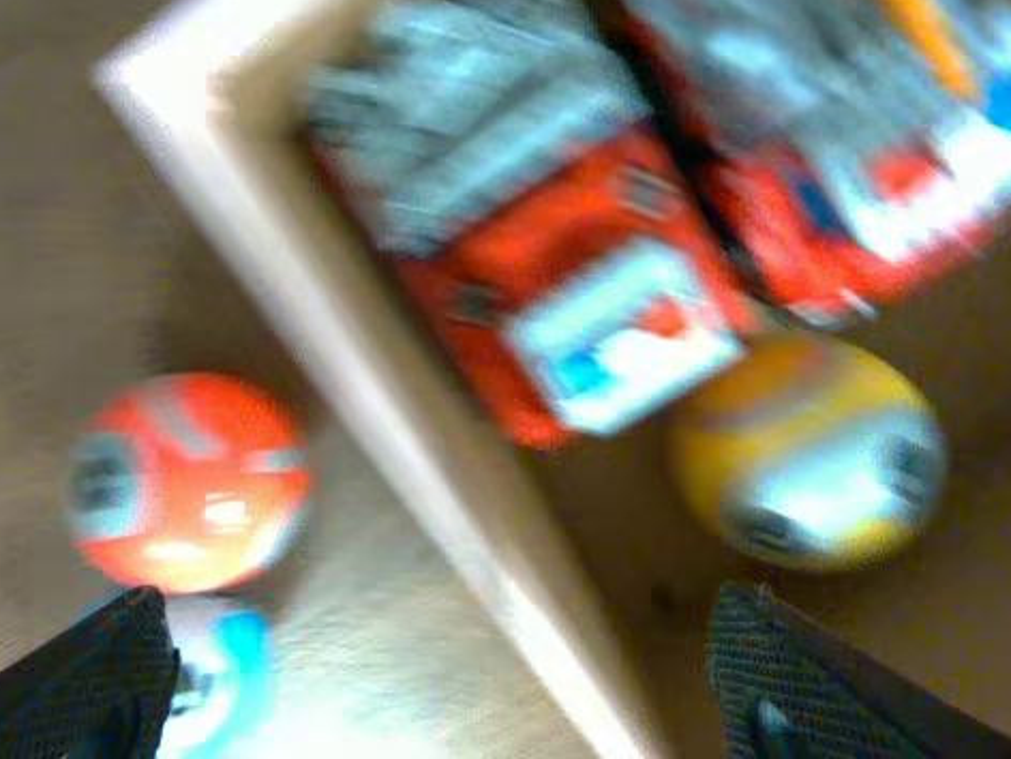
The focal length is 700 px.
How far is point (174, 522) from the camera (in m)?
0.163
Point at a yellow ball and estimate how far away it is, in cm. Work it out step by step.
Position in the image: (804, 440)
Edge pixels: (715, 530), (911, 385)
Size in the image = √((911 − 715)² + (530 − 385)²) = 244 px
Physical size ≈ 5.5 cm
Distance = focal length × physical size / size in the image = 700 × 5.5 / 244 = 15.8 cm
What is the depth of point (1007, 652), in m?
0.145
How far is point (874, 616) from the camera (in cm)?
17.5
